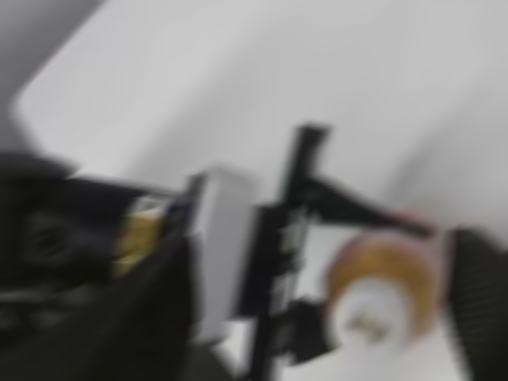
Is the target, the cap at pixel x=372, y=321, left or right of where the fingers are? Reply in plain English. For the cap at pixel x=372, y=321, it's right.
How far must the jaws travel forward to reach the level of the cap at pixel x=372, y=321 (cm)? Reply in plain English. 5.4 centimetres ahead.
